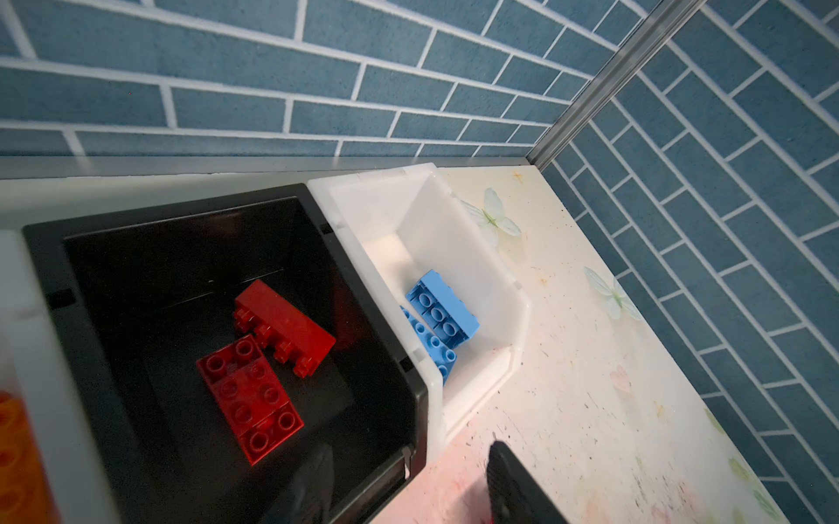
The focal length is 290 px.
In a Cartesian frame with y pointing up over the image, would subtracting the y of the blue lego at <432, 297> from the y of the blue brick at <118, 108> give a positive or negative number?
positive
Which side of the red lego at <266, 315> is the blue lego at <432, 297> not on, left or right?
left
If a sheet were pulled sideways across the picture so it covered the blue lego at <432, 297> before the blue brick at <118, 108>, which side would it come from, left or right?
right
Which way, left or right, would I slide the gripper in a photo edit to move it toward the red lego at <266, 315>?
left
